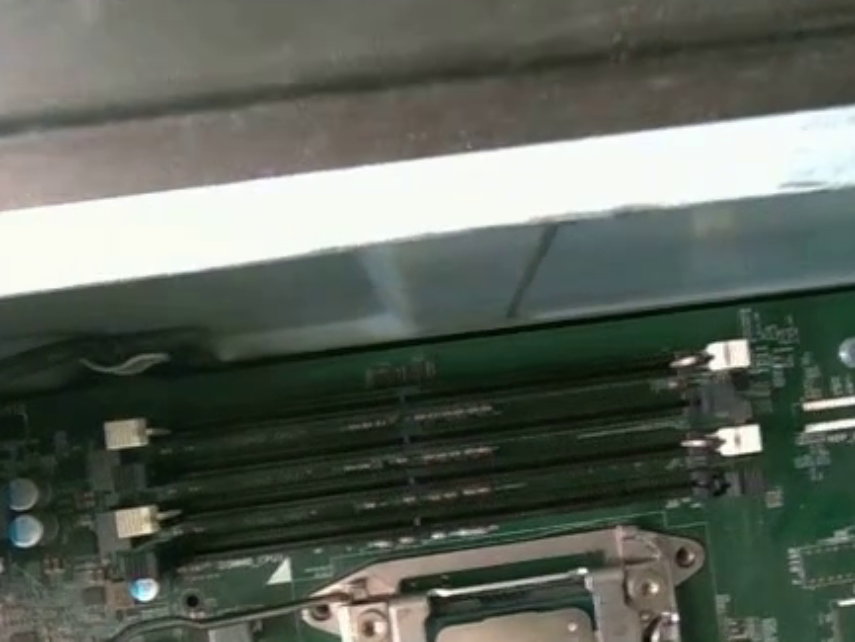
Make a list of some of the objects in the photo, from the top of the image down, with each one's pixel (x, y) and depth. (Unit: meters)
- black RAM slot: [415, 417]; 0.197 m
- black RAM slot: [547, 447]; 0.198 m
- cylindrical capacitor: [22, 494]; 0.188 m
- cylindrical capacitor: [28, 530]; 0.188 m

